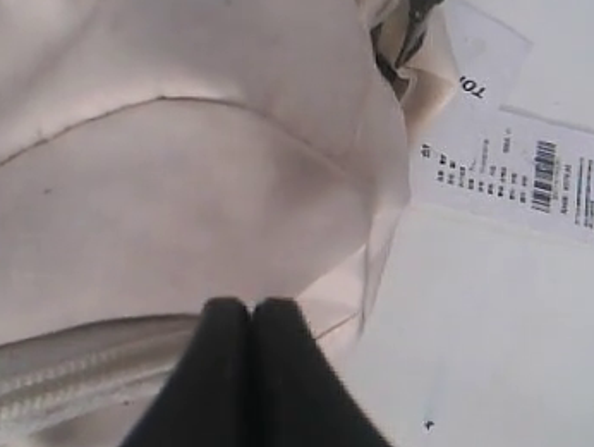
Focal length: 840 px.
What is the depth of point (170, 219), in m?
0.134
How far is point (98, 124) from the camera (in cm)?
13.8
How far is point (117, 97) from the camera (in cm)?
13.8
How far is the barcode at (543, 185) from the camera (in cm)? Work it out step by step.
Physical size ~ 3.0 cm
Edges: (542, 212), (547, 141)
Size in pixels = sqrt((547 - 542)**2 + (212 - 141)**2) = 71 px
Distance from the camera = focal length * physical size / size in pixels = 840 * 3.0 / 71 = 35.5 cm
